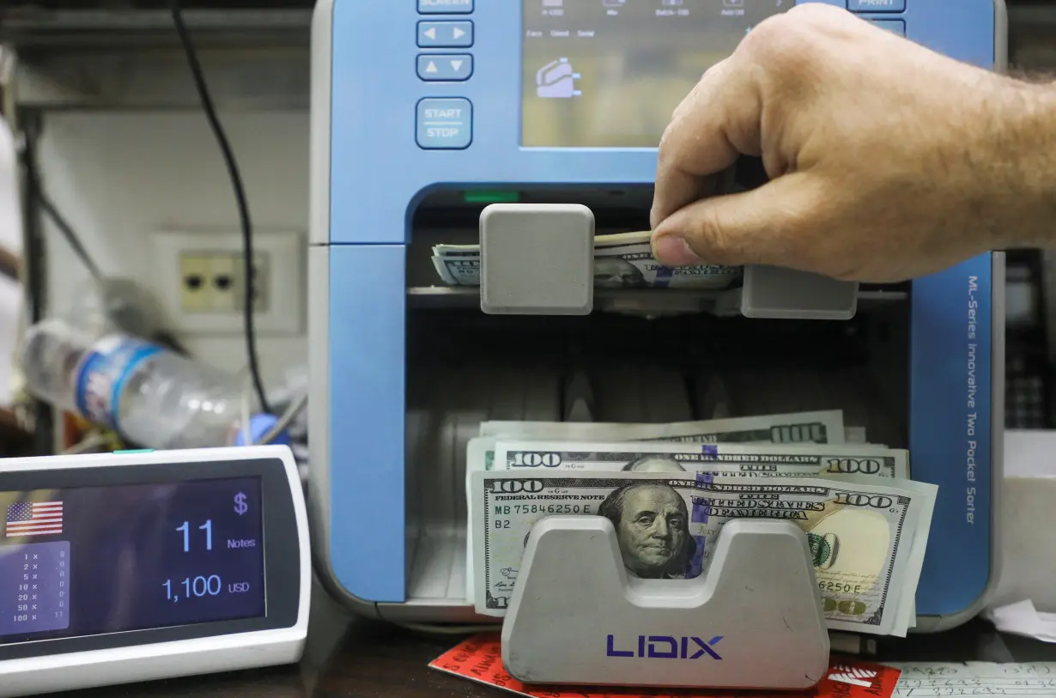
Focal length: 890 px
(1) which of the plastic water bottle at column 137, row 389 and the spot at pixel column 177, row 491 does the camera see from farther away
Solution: The plastic water bottle at column 137, row 389
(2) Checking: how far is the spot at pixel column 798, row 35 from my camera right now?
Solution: 258 mm
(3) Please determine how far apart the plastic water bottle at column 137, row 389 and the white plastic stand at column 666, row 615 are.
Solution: 316 mm
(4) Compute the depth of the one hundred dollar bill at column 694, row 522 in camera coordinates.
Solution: 305 mm
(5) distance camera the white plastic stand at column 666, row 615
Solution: 295 mm
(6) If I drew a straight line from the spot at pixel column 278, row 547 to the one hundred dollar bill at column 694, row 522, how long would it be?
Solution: 148 mm
